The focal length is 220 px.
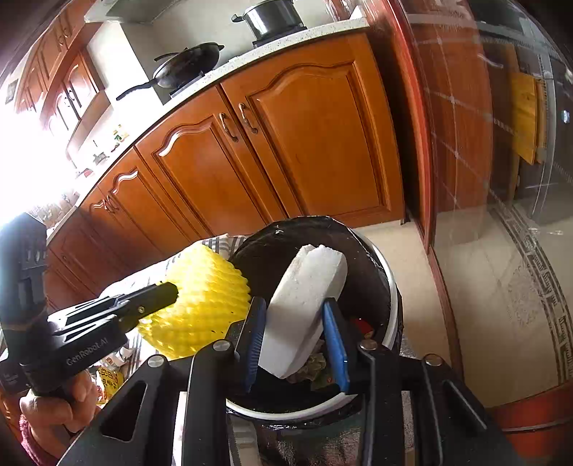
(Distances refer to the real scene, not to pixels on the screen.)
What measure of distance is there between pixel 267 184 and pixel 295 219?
0.536 metres

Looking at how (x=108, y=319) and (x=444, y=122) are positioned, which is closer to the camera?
(x=108, y=319)

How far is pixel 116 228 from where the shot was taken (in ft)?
3.349

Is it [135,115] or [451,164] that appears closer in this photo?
[451,164]

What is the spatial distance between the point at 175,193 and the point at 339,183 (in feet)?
2.069

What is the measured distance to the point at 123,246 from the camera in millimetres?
1135

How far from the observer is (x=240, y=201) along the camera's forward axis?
2.649 ft

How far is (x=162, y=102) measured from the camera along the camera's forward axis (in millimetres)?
812

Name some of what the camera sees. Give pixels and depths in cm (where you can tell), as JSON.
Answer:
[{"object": "bin", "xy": [359, 325]}, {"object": "white foam block", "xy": [304, 305], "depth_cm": 12.0}]

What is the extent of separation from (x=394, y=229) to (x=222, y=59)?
1065 mm

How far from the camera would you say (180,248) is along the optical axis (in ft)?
3.456

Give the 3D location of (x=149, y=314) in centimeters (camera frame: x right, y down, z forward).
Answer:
(-10.6, 6.1, 13.9)

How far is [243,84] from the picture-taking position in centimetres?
51.4

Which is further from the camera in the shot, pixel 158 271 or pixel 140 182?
pixel 140 182

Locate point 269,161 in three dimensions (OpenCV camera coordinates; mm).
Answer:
(-53, -227, 682)

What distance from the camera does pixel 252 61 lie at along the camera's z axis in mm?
459

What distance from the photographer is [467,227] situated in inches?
12.81

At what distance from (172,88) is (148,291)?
94.1cm
